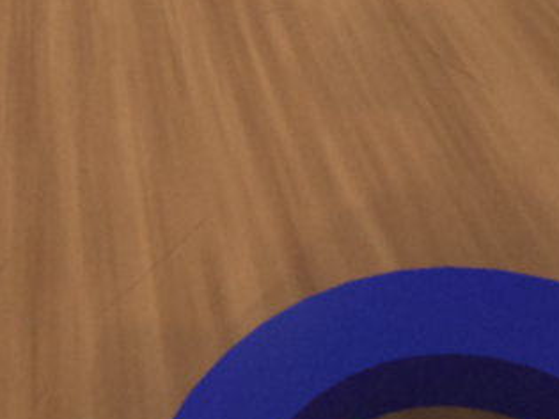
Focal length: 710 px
Determine the distance from the surface at (453,256) to the surface at (66,387).
[1] 5.4 cm [2] 18.7 cm [3] 10.1 cm [4] 34.8 cm
-> [3]
Determine the distance from the surface at (203,107) to the surface at (197,348).
[1] 14.2 cm [2] 8.8 cm
-> [2]
Determine the distance from the surface at (387,75) to the surface at (316,276).
[1] 7.6 cm [2] 4.7 cm
-> [1]
Tell me the distance from the camera to the surface at (387,75).
[1] 11.4 cm [2] 22.4 cm
-> [2]
